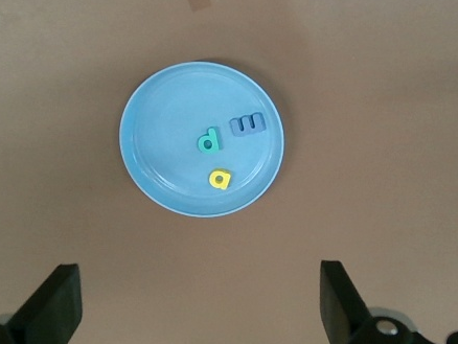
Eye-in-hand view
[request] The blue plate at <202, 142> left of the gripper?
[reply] Yes.
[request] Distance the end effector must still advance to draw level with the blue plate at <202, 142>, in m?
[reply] 0.336 m.
